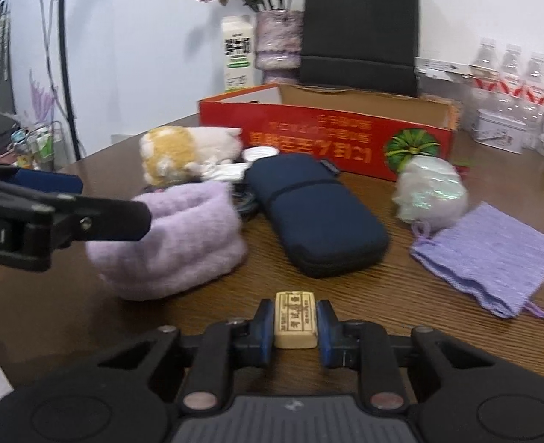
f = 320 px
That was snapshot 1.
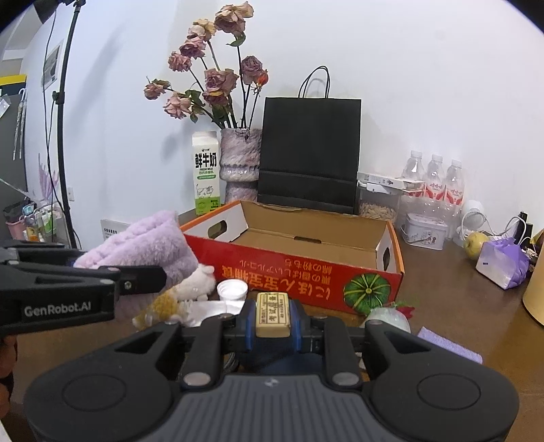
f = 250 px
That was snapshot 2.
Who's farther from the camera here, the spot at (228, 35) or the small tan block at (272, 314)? the spot at (228, 35)
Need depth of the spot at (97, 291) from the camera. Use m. 0.088 m
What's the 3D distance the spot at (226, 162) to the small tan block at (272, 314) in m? 0.602 m
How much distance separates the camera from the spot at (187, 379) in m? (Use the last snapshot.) 0.054 m
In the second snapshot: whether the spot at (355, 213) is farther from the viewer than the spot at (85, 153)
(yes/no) no
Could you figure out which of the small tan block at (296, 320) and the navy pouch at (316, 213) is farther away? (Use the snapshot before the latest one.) the navy pouch
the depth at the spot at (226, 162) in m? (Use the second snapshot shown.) 0.644 m
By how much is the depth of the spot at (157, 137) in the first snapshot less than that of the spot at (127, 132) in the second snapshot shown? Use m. 0.559 m
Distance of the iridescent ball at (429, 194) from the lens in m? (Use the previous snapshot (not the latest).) 0.215 m
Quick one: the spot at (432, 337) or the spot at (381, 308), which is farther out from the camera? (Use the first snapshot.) the spot at (381, 308)
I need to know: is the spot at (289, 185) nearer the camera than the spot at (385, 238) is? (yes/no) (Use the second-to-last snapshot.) no
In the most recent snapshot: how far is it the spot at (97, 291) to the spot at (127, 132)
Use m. 1.089 m
